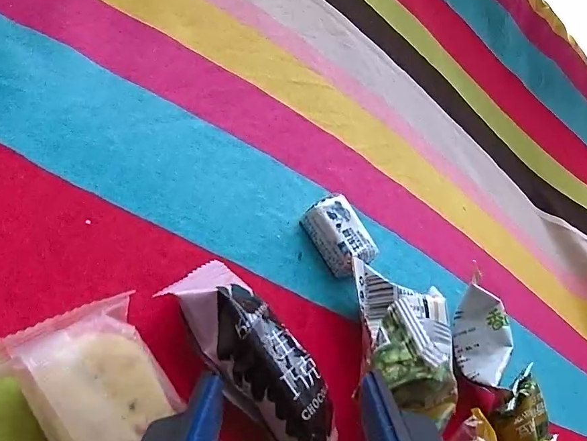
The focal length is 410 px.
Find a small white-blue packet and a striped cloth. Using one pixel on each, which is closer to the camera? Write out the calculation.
Small white-blue packet: pixel (339, 235), depth ≈ 17.8 cm
Striped cloth: pixel (27, 122), depth ≈ 13.2 cm
Compare the depths: 13.2 < 17.8
Closer: striped cloth
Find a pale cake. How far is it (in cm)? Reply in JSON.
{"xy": [88, 382], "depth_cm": 9.5}
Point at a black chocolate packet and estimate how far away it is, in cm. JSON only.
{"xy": [273, 369], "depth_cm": 11.9}
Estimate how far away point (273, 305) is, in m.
0.164
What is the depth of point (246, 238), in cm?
17.0
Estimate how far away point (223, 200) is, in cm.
17.2
